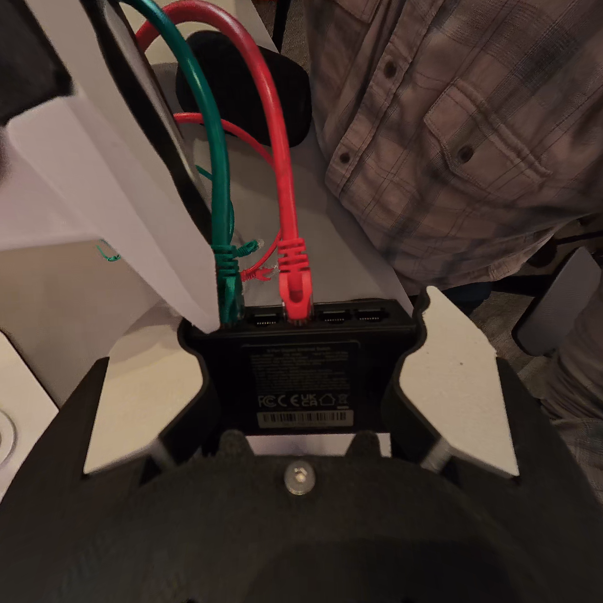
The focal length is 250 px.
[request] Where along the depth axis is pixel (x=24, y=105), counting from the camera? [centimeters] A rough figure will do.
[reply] The camera is 4cm from pixel (x=24, y=105).
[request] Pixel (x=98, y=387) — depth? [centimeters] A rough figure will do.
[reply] 7cm or so.
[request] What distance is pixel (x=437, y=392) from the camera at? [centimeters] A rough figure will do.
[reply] Pixel (x=437, y=392) sits about 7cm away.
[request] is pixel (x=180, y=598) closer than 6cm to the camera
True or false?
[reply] true
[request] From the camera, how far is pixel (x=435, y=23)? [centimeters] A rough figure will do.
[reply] The depth is 19cm.
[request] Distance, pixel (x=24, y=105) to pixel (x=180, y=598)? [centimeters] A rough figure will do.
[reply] About 8cm.
